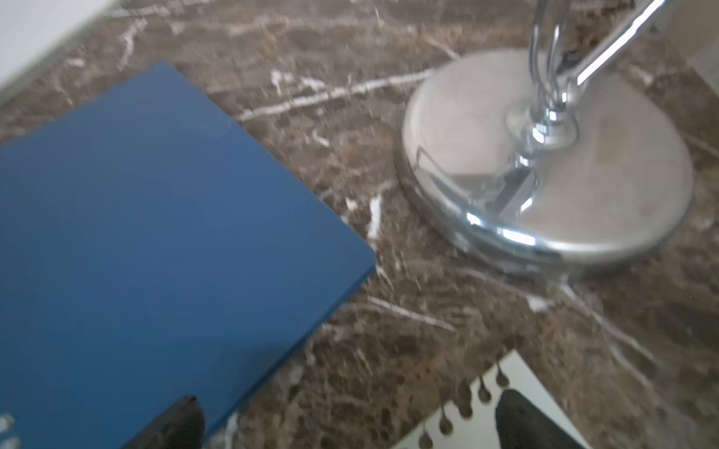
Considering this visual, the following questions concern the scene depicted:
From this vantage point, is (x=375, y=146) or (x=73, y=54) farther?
(x=73, y=54)

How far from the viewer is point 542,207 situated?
0.139 metres

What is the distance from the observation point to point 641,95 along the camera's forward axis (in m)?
0.176

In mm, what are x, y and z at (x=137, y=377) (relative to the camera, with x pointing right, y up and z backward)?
(-92, -59, -118)

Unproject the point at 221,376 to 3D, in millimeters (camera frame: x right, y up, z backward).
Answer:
(-57, -58, -119)

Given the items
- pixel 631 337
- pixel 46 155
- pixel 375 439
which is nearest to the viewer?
pixel 375 439

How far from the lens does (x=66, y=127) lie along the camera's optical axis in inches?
7.52

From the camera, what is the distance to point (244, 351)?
125 mm

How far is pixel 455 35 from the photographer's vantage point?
0.822 ft

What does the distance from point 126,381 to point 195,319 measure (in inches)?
1.29

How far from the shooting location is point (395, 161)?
0.592 feet

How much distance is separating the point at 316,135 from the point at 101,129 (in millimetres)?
139

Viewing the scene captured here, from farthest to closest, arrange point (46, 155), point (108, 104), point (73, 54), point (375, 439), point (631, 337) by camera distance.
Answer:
point (73, 54) → point (108, 104) → point (46, 155) → point (631, 337) → point (375, 439)

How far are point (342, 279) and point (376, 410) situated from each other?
5.3cm

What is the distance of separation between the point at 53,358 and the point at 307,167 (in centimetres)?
14.3

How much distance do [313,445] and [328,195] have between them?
10.9cm

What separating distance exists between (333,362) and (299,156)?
11.2cm

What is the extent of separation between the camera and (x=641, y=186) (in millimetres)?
144

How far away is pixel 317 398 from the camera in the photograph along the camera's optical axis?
0.116 m

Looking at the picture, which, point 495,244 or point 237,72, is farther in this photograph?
point 237,72

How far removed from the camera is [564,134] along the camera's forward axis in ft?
0.516

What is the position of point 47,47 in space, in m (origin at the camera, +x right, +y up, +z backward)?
(-0.249, 0.131, -0.234)

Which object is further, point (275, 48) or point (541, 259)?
point (275, 48)
